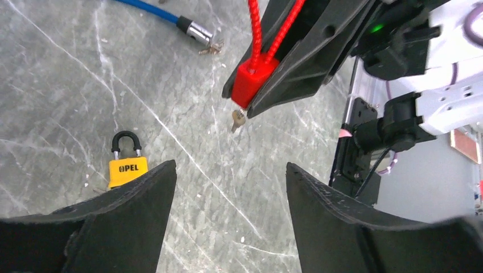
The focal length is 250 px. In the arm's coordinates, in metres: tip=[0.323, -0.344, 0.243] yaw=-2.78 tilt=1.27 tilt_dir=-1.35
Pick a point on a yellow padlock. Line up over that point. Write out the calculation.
Yellow padlock: at (128, 168)
Going straight down, the gripper lands at: (170, 199)
Error right in the image ≈ -0.059 m
Error up in the image ≈ 0.032 m
Image right, in the arm's axes = (cos(yaw), sin(yaw)) = (cos(-2.78), sin(-2.78)) = (-0.935, -0.354)
Image up, in the arm's axes = (-sin(yaw), cos(yaw)) = (0.354, -0.935)
Move = error right × image right + error up × image up = -0.059 × (-0.935, -0.354) + 0.032 × (0.354, -0.935) = (0.066, -0.009) m
Goal = tip + move = (0.323, -0.344) + (0.066, -0.009) = (0.389, -0.353) m
Length of the move = √(0.066² + (-0.009)²) = 0.067 m
Lined up before the move (within 0.02 m)? 0.067 ≥ 0.02, so no
